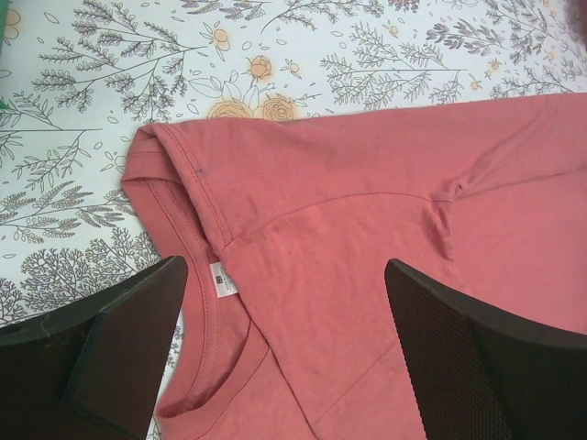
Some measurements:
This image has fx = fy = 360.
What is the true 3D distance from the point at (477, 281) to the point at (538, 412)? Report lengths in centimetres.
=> 32.8
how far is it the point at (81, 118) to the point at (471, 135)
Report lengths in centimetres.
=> 34.6
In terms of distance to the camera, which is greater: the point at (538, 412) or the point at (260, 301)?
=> point at (260, 301)
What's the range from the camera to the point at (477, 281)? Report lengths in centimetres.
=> 35.3
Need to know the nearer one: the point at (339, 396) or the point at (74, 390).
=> point at (74, 390)
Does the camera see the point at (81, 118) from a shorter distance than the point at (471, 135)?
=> yes
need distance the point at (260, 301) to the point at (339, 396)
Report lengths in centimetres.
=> 10.7
